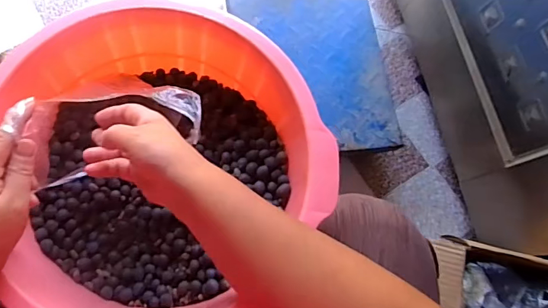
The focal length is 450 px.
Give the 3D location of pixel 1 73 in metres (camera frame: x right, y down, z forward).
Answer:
(-0.286, -0.084, 0.429)

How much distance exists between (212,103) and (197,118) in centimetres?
12.4

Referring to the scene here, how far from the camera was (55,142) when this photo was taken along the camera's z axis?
20.31 inches

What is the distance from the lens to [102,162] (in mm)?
437

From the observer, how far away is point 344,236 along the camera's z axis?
0.503m

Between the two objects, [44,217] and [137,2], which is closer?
[137,2]

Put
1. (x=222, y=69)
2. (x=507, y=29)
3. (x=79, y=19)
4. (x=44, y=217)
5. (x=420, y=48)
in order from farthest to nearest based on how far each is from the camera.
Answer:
(x=420, y=48), (x=507, y=29), (x=222, y=69), (x=44, y=217), (x=79, y=19)

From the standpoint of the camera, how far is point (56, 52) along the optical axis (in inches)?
18.43

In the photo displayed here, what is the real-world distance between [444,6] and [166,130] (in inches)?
27.10

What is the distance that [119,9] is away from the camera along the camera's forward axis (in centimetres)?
46.3

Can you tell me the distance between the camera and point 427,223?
3.130ft

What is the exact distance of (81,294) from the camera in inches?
19.48

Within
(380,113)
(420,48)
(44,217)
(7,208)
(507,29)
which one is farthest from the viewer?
(420,48)

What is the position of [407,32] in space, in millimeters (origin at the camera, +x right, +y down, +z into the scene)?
(295, -277, 1035)

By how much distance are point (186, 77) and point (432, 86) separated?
596mm

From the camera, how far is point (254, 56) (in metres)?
0.500

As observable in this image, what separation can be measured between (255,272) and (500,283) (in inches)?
18.70

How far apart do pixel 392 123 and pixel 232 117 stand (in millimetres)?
422

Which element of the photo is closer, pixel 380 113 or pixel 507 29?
pixel 507 29

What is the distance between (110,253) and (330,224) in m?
0.268

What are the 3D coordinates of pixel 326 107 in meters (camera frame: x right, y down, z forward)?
(0.098, -0.092, 0.875)

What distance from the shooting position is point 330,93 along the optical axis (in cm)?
88.4
